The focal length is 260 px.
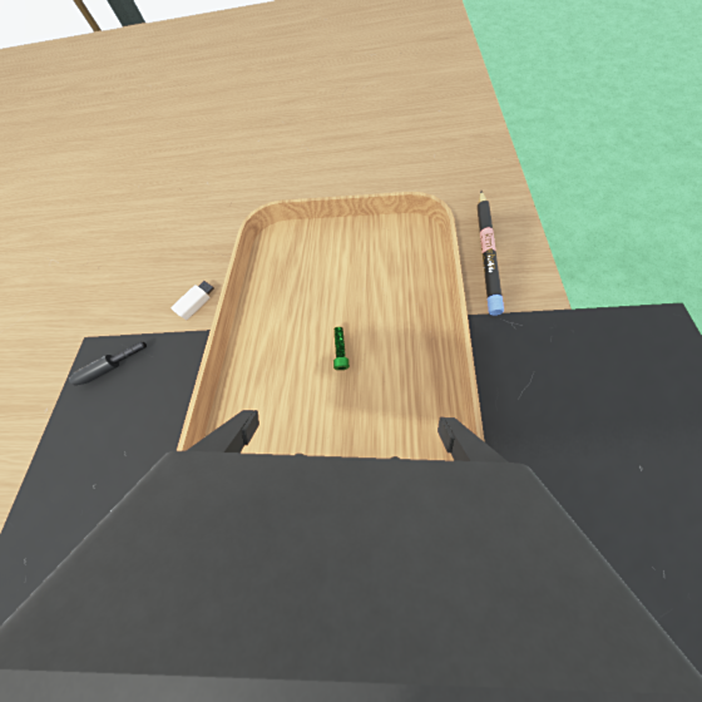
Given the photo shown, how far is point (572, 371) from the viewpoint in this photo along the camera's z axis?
0.622 ft

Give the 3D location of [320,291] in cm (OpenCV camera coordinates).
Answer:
(-2.8, -5.4, 23.7)

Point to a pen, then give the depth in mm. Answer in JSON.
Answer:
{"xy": [489, 257], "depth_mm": 223}

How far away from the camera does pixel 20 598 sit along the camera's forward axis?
173 millimetres

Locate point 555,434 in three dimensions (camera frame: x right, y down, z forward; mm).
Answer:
(139, 56, 175)

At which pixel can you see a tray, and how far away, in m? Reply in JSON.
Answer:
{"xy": [382, 316], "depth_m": 0.220}

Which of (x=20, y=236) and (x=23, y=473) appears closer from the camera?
(x=23, y=473)

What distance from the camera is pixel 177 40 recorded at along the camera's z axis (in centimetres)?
50.3

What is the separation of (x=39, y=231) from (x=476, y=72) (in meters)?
0.604

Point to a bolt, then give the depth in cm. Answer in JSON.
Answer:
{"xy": [340, 347], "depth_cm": 20.3}

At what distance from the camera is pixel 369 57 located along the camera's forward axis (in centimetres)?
39.9

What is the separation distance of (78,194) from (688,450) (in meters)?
0.659

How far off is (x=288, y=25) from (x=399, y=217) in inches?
20.94

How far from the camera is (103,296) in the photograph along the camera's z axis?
0.269 meters

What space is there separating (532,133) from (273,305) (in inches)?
86.68

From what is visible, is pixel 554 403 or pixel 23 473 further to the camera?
pixel 23 473

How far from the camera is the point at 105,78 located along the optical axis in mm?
473

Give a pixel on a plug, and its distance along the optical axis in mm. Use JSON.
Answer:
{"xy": [193, 300], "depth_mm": 241}

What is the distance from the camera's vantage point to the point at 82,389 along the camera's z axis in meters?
0.229

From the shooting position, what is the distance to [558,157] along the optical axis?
4.866 feet

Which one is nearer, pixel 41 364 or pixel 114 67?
pixel 41 364
